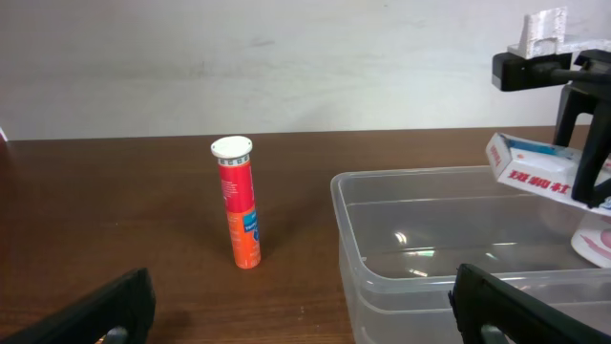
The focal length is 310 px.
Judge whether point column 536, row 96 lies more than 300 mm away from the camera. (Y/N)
Y
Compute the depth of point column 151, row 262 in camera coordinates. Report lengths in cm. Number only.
33.2
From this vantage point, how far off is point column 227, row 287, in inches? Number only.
12.0
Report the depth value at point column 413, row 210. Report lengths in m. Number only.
0.316
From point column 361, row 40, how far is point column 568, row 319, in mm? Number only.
565
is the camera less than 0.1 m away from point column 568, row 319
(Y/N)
Y
